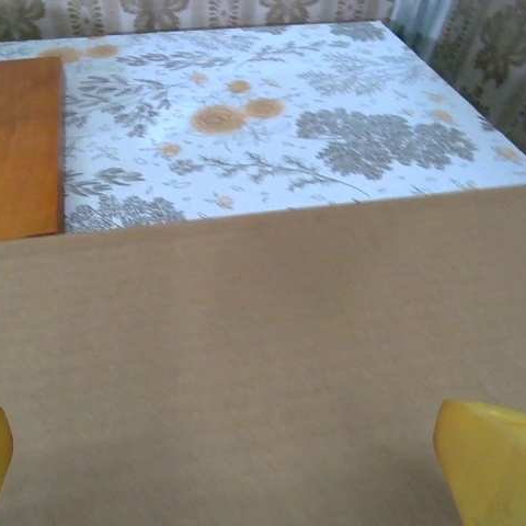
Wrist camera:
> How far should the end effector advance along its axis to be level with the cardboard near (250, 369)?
About 0.039 meters.
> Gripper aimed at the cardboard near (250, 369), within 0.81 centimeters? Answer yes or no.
No
